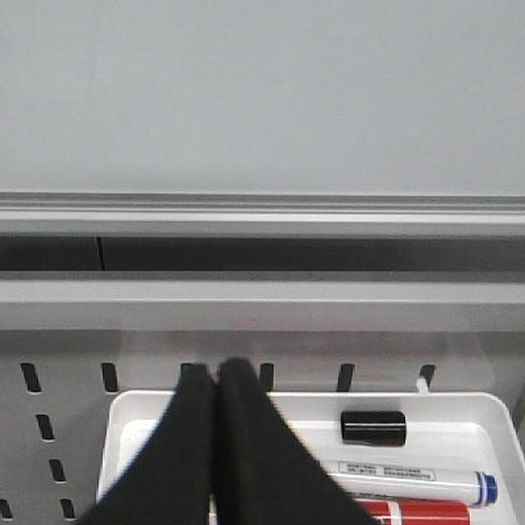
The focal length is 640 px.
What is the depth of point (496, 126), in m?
0.234
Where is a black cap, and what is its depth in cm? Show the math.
Pixel: (374, 428)
Edge pixels: (341, 428), (405, 428)
Size in the image = 405 - 341 = 64 px
Physical size ≈ 3.2 cm
Depth = focal length · physical size / size in the image = 640 · 3.2 / 64 = 32.0 cm
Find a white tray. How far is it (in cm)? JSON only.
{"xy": [513, 426], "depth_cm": 31.1}
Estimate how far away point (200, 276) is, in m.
0.292
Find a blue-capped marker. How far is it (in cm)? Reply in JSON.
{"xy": [415, 475], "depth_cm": 30.4}
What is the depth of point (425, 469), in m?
0.305
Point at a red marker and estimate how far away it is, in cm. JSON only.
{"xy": [421, 515], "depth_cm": 28.6}
